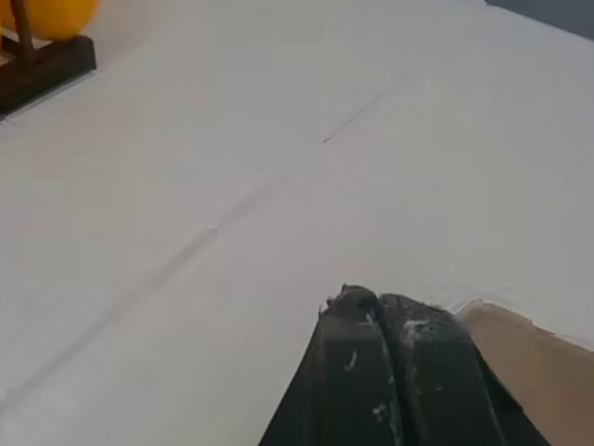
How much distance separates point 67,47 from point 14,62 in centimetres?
3.4

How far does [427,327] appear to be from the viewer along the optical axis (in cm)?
7.4

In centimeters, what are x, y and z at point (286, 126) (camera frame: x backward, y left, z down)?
(-42.4, 0.6, -6.1)

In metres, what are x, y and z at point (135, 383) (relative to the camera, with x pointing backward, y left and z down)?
(-0.269, 0.066, 0.067)

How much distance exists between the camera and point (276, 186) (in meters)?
0.377

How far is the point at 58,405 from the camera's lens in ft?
0.844

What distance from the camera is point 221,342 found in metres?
0.292

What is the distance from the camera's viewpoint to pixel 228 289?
0.316 meters

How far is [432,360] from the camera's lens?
0.227 ft

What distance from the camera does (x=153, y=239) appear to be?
334 millimetres

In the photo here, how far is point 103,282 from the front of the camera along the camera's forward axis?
308 mm

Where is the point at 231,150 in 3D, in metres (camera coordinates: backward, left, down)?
(-0.399, 0.038, -0.043)

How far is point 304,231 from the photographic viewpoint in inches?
13.89

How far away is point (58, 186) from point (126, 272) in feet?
0.245

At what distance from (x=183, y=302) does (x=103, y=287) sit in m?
0.037
